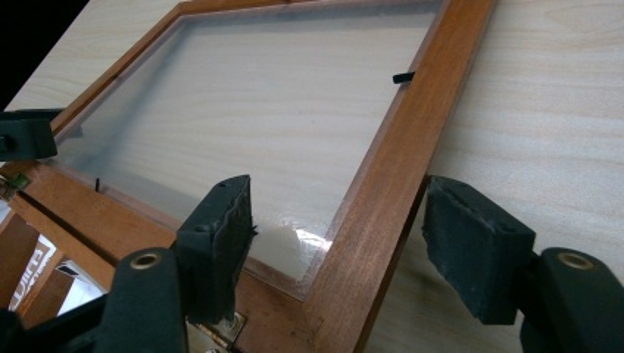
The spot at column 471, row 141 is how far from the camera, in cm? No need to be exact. 13 cm.
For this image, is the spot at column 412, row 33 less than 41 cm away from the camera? Yes.
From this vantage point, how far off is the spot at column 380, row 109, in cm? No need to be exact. 16 cm.
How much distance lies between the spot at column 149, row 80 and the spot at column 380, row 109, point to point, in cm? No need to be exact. 22 cm.
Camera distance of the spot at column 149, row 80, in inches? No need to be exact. 11 in.
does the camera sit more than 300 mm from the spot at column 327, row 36 No.
